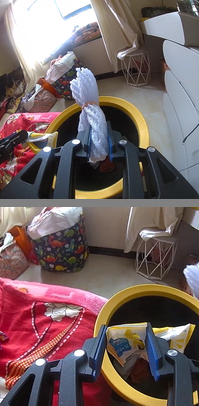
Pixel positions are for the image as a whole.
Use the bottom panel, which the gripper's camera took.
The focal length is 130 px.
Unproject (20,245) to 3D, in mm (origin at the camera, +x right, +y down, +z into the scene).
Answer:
(-921, -640, 1156)

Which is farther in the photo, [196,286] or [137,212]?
[137,212]

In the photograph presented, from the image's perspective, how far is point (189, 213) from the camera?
650 mm

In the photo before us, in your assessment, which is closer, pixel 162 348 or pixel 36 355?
pixel 162 348

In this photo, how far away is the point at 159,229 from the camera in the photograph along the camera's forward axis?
875 millimetres

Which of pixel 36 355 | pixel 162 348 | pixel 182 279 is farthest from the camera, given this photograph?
pixel 182 279

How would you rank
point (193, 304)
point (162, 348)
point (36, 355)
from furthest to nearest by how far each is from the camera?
point (193, 304), point (36, 355), point (162, 348)

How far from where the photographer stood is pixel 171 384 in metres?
0.057

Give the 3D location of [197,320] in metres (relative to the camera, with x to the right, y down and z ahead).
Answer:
(0.230, 0.039, 0.248)

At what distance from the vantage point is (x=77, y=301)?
0.287 metres

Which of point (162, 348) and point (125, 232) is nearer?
point (162, 348)

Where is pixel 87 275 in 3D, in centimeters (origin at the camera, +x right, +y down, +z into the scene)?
(-11.3, -27.7, 117.9)

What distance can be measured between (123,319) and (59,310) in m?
0.138

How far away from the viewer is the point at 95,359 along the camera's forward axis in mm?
80

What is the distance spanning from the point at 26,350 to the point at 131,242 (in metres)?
1.155

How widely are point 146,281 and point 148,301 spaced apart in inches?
35.32

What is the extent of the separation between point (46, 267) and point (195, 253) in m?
1.525

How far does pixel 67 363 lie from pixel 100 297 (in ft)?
0.930

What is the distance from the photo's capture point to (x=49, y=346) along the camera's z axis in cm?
20.6

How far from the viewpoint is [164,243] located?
907mm

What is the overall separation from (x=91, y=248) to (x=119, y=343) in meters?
1.421

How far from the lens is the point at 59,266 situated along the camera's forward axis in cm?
112.0

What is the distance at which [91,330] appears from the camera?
24.6 centimetres
